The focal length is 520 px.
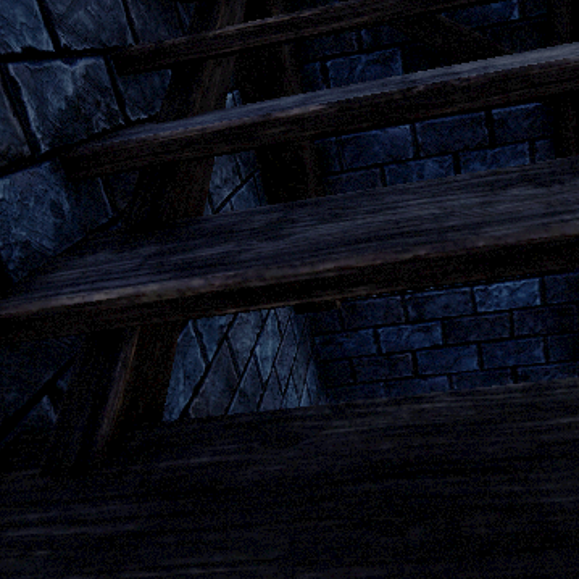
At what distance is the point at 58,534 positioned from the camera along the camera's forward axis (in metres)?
0.73

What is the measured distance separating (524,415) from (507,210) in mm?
287

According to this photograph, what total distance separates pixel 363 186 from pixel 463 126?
585mm

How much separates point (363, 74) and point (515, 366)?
73.2 inches

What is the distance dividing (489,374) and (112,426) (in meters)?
2.60

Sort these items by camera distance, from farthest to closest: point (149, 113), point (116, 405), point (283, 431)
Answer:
point (149, 113)
point (116, 405)
point (283, 431)

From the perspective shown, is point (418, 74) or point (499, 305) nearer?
point (418, 74)

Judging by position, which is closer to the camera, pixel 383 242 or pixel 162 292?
pixel 383 242

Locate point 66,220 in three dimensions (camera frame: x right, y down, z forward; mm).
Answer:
(-443, -150, 1093)

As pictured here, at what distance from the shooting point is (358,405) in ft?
2.59

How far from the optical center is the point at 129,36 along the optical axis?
139 cm

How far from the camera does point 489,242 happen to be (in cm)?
66

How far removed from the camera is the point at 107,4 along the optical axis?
1294 millimetres

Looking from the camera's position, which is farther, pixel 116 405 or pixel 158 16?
pixel 158 16

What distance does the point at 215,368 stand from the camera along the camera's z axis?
172cm

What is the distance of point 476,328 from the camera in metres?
2.88

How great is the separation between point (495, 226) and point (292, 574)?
484 mm

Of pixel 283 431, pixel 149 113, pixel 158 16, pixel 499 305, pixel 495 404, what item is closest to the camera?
pixel 495 404

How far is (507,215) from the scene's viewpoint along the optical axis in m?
0.71

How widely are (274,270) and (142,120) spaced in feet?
2.92

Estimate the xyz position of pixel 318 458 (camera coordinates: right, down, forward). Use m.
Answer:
(0.04, 0.22, 0.72)

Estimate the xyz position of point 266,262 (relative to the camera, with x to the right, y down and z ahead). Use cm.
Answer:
(-3, -5, 77)

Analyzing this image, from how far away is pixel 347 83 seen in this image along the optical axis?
7.83 ft
